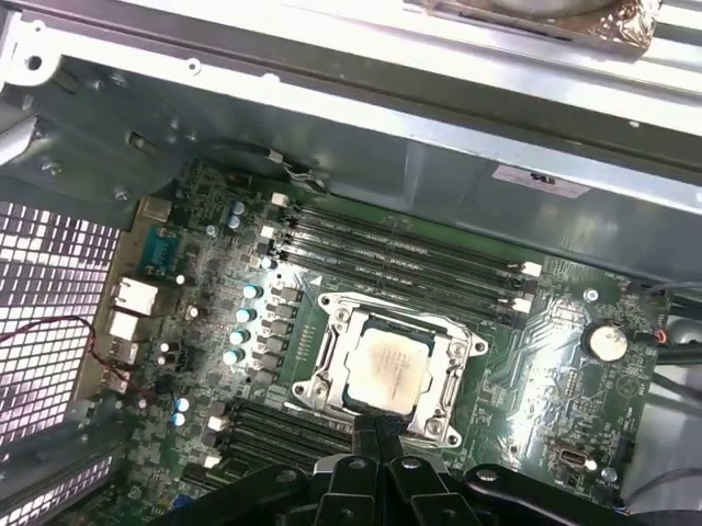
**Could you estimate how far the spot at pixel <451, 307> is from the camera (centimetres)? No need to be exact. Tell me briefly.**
26 centimeters or so.

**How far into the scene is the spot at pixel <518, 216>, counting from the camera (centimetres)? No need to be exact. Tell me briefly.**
Estimated at 20 centimeters.

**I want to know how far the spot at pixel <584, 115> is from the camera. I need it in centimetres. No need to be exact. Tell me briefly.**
That's 11 centimeters.

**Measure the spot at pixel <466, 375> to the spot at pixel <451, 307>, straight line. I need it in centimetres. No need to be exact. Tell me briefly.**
Best guess: 4 centimeters.

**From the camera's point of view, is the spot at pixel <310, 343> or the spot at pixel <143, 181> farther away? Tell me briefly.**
It would be the spot at pixel <310, 343>.

